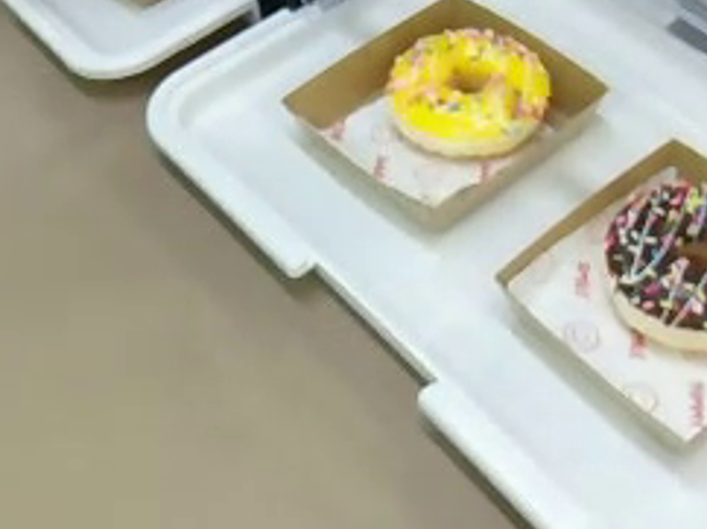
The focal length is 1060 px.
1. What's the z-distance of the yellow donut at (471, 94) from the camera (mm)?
579 mm
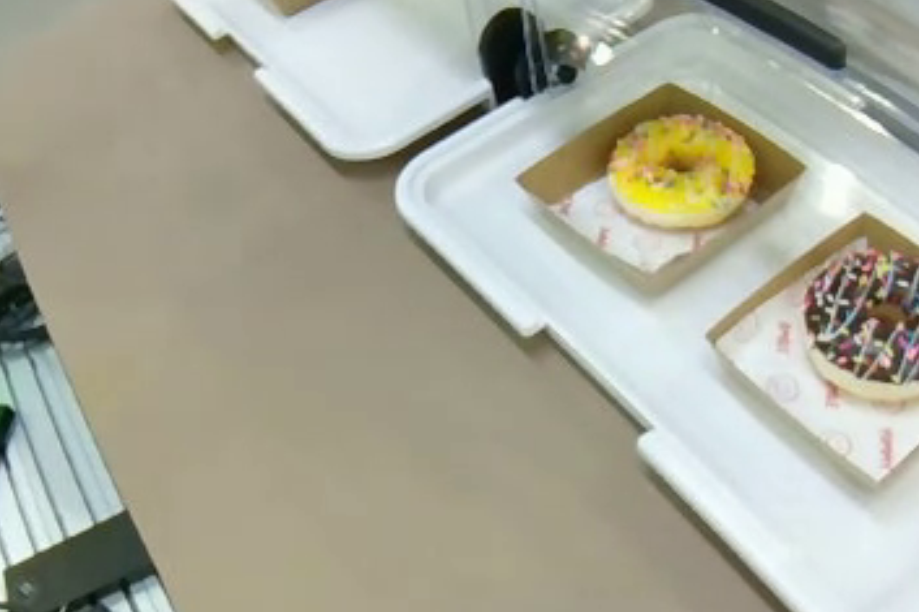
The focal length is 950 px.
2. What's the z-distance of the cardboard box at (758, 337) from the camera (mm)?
510 mm
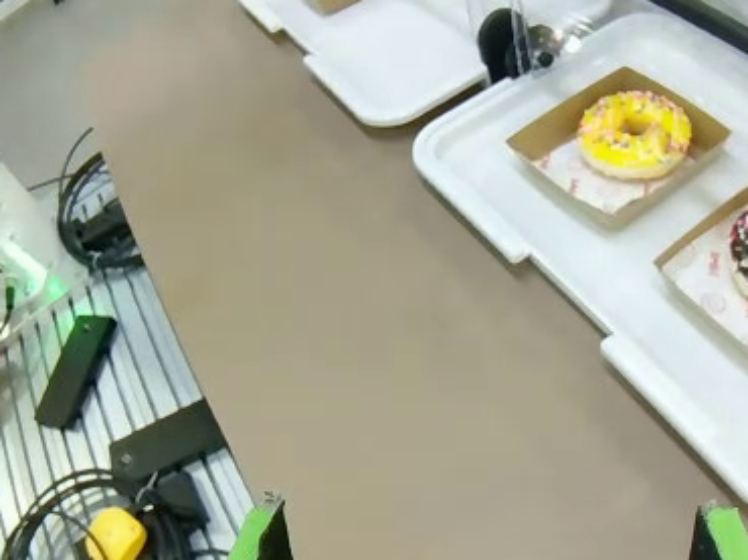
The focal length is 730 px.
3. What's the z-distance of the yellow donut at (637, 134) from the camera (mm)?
591 mm
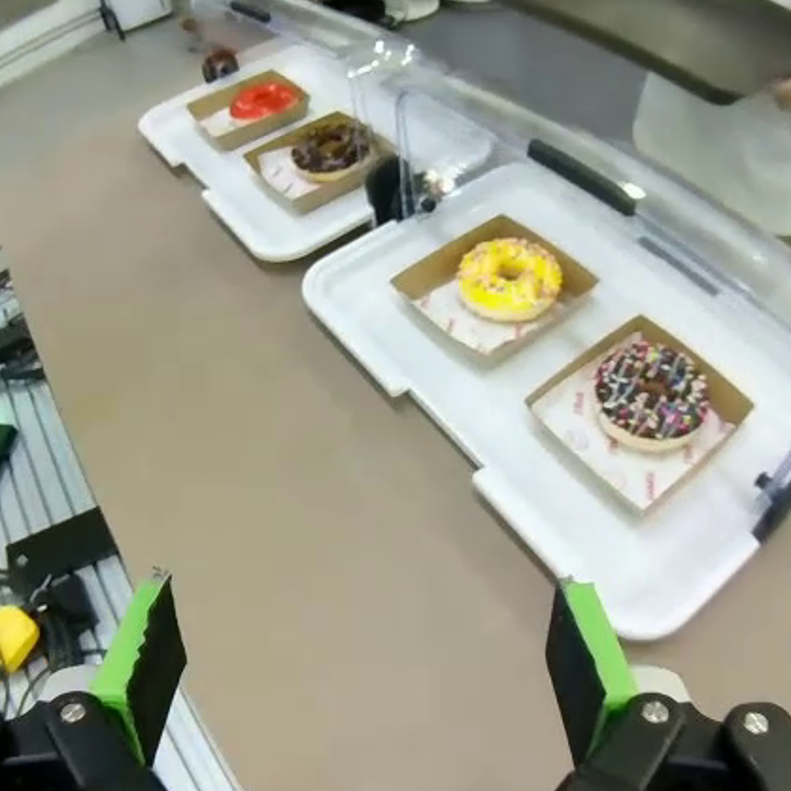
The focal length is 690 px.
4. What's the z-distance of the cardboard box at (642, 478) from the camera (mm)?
480 mm
